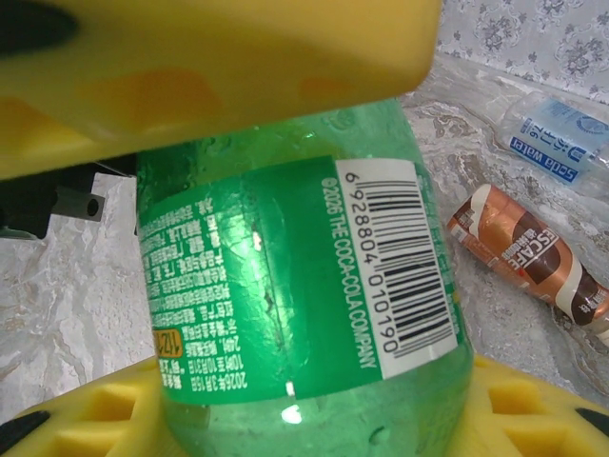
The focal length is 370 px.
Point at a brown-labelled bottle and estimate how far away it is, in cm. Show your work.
Pixel: (522, 252)
Endpoints: (524, 288), (562, 239)
Size in pixels = sqrt((562 - 524)^2 + (288 - 239)^2) = 62 px
Actual size: about 5.0 cm
Depth = focal length * actual size / size in pixels = 370 * 5.0 / 62 = 29.8 cm
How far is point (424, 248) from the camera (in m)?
0.066
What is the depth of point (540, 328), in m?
0.316
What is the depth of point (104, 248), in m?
0.421
